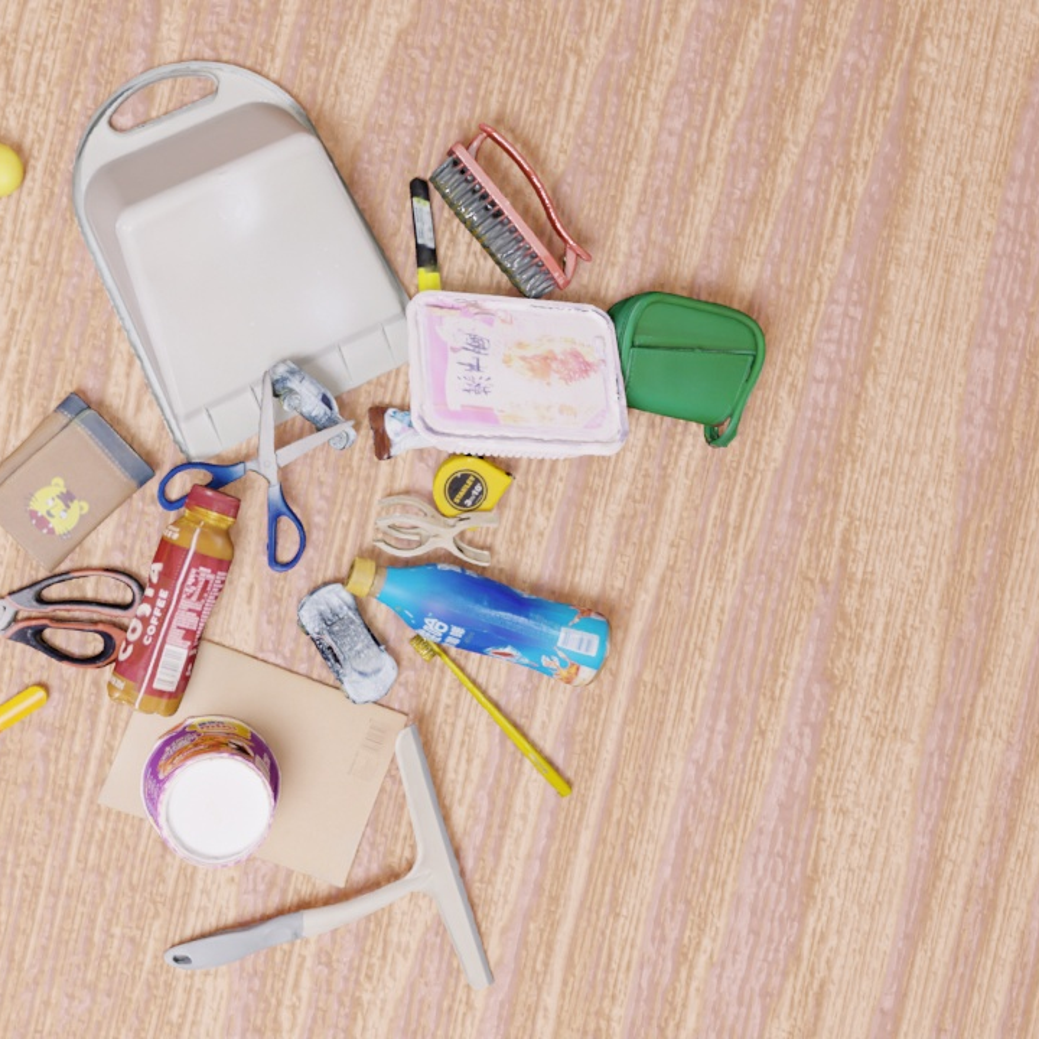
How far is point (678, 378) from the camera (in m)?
1.07
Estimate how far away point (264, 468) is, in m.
1.02
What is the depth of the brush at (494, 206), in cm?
107.2
